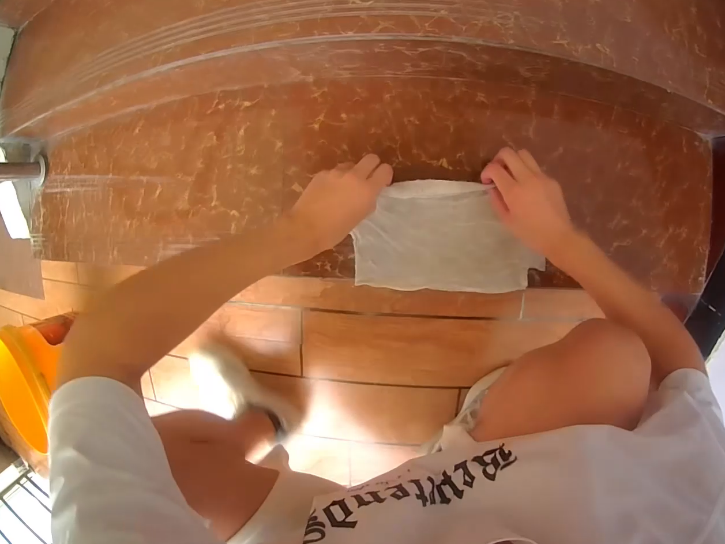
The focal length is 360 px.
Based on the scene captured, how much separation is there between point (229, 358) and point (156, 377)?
0.315 meters

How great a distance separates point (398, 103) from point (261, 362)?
59.4 centimetres

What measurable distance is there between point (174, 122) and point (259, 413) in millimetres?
575

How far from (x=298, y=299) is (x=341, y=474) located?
18.75 inches

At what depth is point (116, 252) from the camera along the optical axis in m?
0.607

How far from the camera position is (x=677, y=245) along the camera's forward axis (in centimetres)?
46.1

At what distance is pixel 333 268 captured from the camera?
541 mm

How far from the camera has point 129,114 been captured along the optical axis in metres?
0.542

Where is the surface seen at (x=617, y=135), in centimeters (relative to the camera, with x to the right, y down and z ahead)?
(42.0, -22.7, 44.2)

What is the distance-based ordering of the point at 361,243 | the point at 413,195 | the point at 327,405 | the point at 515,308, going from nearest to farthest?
the point at 413,195 < the point at 361,243 < the point at 515,308 < the point at 327,405

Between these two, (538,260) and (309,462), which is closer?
(538,260)

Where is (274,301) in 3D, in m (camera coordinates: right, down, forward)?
(-0.187, 0.063, 0.736)

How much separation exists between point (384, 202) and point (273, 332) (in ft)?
1.340

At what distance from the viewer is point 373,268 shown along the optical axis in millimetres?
532

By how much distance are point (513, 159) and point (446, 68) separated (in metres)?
0.159

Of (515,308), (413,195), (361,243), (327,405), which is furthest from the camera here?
(327,405)

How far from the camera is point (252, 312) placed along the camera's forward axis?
0.746 m

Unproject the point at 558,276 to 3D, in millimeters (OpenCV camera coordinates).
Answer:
(306, 8, 493)

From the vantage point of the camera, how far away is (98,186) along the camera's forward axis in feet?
1.931

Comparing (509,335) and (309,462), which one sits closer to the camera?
(509,335)

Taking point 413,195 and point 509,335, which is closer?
point 413,195

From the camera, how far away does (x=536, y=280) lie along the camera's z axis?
506 mm

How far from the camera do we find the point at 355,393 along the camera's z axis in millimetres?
756
